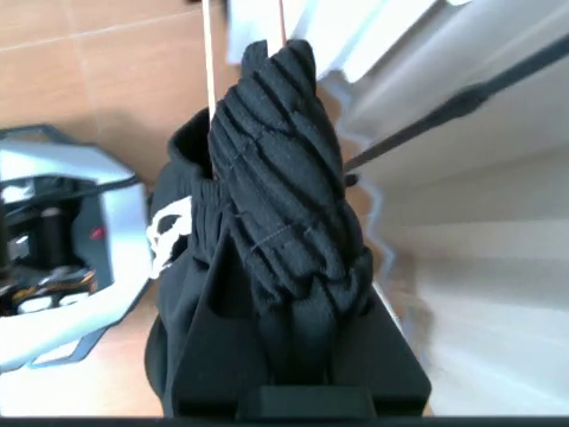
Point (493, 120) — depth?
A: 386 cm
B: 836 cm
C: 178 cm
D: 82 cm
D: 82 cm
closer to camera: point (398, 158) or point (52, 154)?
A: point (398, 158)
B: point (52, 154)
B: point (52, 154)
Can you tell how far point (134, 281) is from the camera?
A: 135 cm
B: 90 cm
B: 90 cm
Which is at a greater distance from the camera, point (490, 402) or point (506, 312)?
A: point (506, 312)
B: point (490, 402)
B: point (490, 402)
